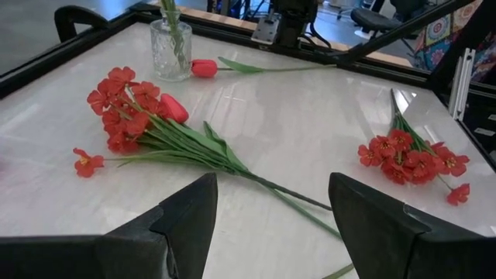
the blossom spray at [127, 105] fingertip range: 0.247 meters.
the red tulip bud at [172, 108] side relative to gripper (left/right): Left.
lens-to-red tulip bud at [172, 108] distance: 0.317 meters.
